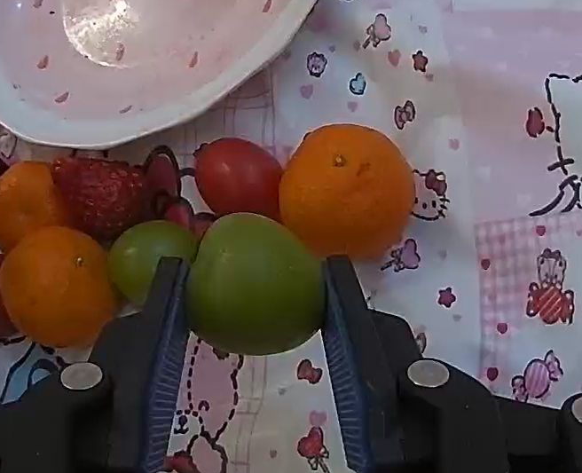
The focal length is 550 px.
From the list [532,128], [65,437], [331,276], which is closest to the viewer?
[65,437]

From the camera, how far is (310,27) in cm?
20.5

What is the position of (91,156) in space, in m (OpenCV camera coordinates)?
(-0.081, -0.031, 0.211)

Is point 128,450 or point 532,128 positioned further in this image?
point 532,128

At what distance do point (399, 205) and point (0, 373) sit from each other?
161 millimetres

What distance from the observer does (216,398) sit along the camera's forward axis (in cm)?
17.9

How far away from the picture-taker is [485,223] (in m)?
0.167

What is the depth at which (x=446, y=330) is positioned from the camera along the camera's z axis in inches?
6.34

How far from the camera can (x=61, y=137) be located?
0.202 metres

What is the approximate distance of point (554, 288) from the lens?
152 mm

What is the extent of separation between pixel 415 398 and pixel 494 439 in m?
0.014

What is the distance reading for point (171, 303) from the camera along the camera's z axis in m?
0.102

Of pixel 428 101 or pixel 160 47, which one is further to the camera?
pixel 160 47

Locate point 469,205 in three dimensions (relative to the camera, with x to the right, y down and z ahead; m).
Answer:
(0.058, -0.009, 0.171)

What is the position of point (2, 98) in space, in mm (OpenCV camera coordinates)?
(-131, -59, 218)

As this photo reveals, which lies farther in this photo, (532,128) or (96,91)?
(96,91)

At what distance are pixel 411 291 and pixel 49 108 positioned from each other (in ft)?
0.559

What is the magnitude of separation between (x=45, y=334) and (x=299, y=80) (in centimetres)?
13.2

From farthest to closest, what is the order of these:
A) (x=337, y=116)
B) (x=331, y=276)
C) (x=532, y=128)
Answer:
1. (x=337, y=116)
2. (x=532, y=128)
3. (x=331, y=276)

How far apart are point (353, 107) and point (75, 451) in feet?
0.521

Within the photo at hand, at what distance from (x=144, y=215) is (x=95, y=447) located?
0.139 m

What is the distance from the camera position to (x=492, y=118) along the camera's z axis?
0.170 metres

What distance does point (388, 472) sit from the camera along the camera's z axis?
2.73 inches
